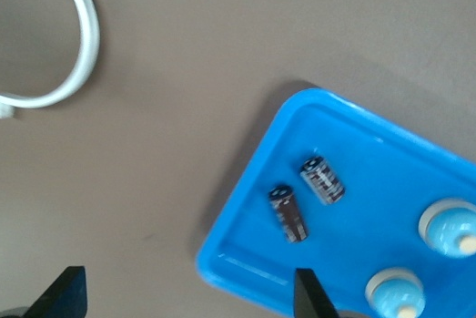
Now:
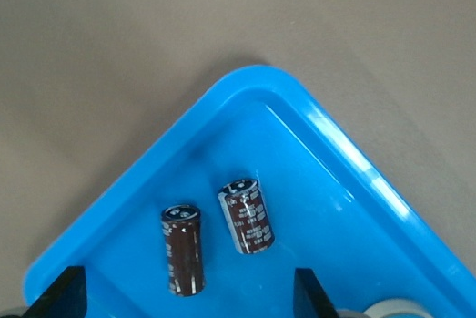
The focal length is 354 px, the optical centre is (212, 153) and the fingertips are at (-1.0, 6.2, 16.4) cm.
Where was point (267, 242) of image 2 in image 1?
[341, 192]
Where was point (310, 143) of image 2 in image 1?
[348, 122]
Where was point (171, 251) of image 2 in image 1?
[283, 217]
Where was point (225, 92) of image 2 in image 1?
[287, 113]
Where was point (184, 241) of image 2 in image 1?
[290, 208]
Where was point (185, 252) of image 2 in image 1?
[292, 215]
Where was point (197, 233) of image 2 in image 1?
[294, 201]
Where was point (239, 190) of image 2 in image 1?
[313, 167]
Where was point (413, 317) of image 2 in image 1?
[456, 209]
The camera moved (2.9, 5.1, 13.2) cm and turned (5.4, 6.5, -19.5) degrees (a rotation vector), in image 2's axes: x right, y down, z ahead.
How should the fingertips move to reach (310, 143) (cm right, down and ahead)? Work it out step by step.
Match in image 1: (348, 122)
Lens distortion: small
Without the rotation = (348, 122) rotated by (-5.4, -6.5, 19.5) degrees = (301, 194)
Disparity in y = 194 - 143 = 51 px
Pixels from centre = 194 - 153 = 41 px
Depth = (focal length * move down - pixels from centre * move ahead) / disparity = (354 * 5.1 - 41 * 13.2) / 51 = (1805.4 - 541.2) / 51 = 1264.2 / 51 = 24.8 cm
Right of the camera = (x - centre x) * depth / focal length = (310 - 212) * 24.8 / 354 = 6.9 cm
Down from the camera = (y - centre y) * depth / focal length = (143 - 153) * 24.8 / 354 = -0.7 cm
Offset = (right, down, depth) - fingertips = (6.9, -0.7, 24.8) - (-1.0, 6.2, 16.4) = (7.9, -6.9, 8.4) cm
Is that point where the fingertips would close? no
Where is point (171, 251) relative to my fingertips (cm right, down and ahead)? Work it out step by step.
Match in image 1: (283, 217)
Lens distortion: small
Without the rotation = (283, 217) rotated by (-5.4, -6.5, 19.5) degrees = (213, 264)
Disparity in x = 213 - 171 = 42 px
Pixels from centre = 213 - 212 = 1 px
Depth = (focal length * move right - pixels from centre * move ahead) / disparity = (354 * 2.9 - 1 * 13.2) / 42 = (1026.6 - 13.2) / 42 = 1013.4 / 42 = 24.1 cm
Right of the camera = (x - centre x) * depth / focal length = (171 - 212) * 24.1 / 354 = -2.8 cm
Down from the camera = (y - centre y) * depth / focal length = (251 - 153) * 24.1 / 354 = 6.7 cm
Offset = (right, down, depth) - fingertips = (-2.8, 6.7, 24.1) - (-1.0, 6.2, 16.4) = (-1.8, 0.5, 7.7) cm
Is that point where the fingertips would close? no
